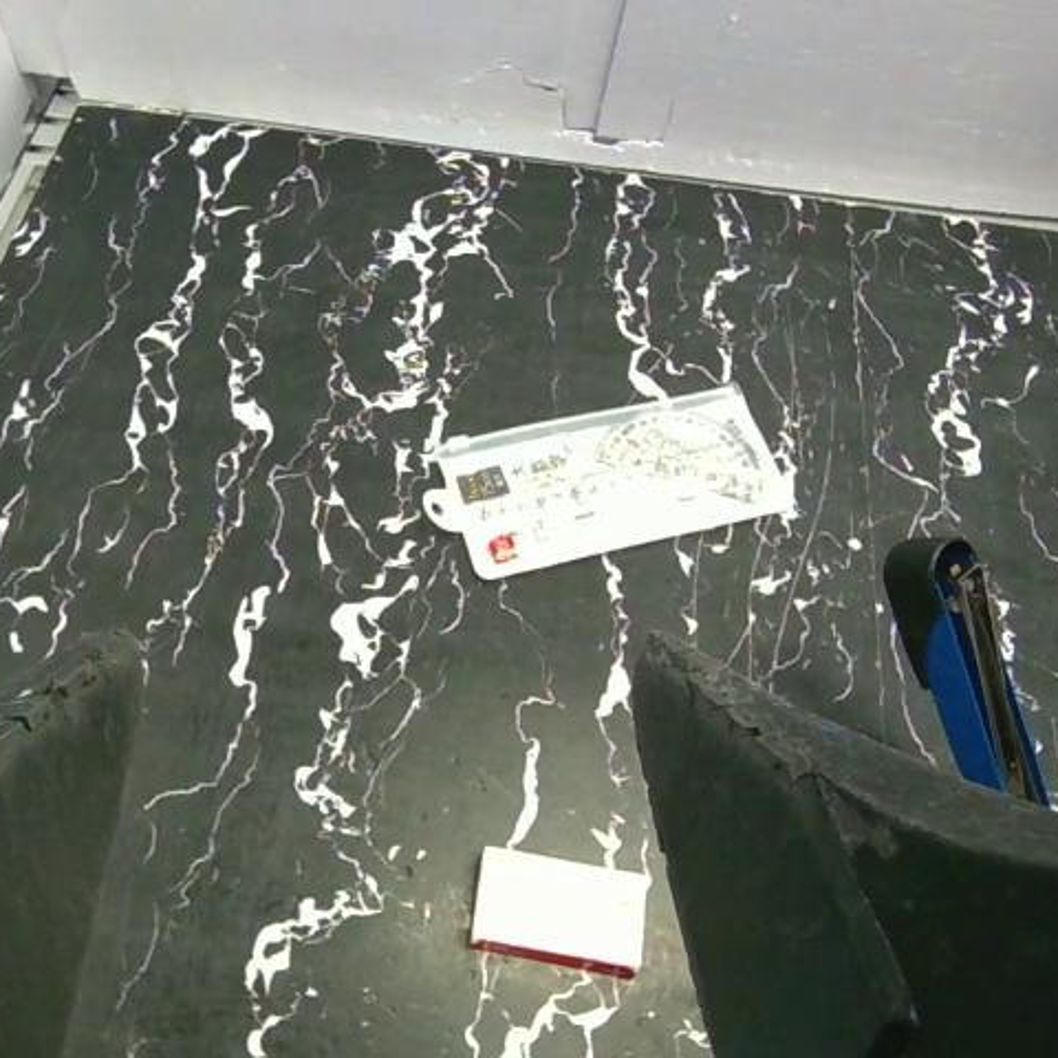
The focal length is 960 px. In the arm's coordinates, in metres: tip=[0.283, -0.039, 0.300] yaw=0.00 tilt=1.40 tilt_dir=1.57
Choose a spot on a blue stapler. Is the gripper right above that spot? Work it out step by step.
Blue stapler: pixel (940, 594)
Going straight down, the gripper lands at: (374, 920)
Error right in the picture ≈ 0.210 m
Error up in the picture ≈ 0.100 m
Picture right, in the arm's axes = (cos(yaw), sin(yaw)) = (cos(0.00), sin(0.00)) = (1.000, 0.000)
Picture up, in the arm's axes = (-sin(yaw), cos(yaw)) = (0.000, 1.000)
Move = error right · picture right + error up · picture up = 0.210 · (1.000, 0.000) + 0.100 · (0.000, 1.000) = (0.210, 0.100) m
Target = tip + move = (0.283, -0.039) + (0.210, 0.100) = (0.493, 0.061) m
Length of the move = √(0.210² + 0.100²) = 0.233 m
Lined up (within 0.02 m)? 0.233 ≥ 0.02, so no
